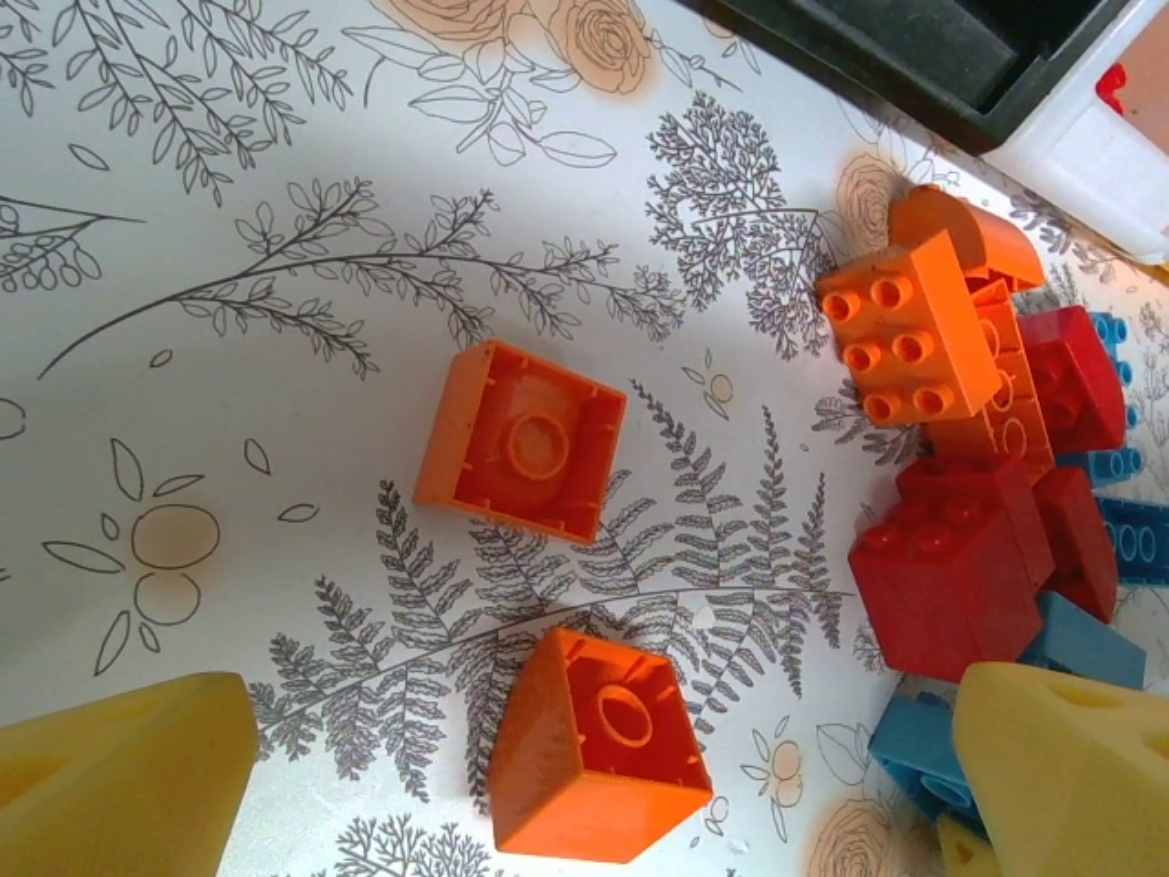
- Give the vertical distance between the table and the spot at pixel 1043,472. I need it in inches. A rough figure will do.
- Around 1 in.
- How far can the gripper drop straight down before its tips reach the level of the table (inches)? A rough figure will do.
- Around 2 in.
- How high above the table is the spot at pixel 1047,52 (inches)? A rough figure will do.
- Around 2 in.
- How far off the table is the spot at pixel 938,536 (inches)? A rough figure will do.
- Around 1 in.
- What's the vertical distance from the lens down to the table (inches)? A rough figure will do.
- Around 5 in.
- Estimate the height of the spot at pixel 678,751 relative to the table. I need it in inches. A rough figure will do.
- Around 1 in.
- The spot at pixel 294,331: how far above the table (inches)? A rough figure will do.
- Around 0 in.
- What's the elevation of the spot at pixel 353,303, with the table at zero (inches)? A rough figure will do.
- Around 0 in.
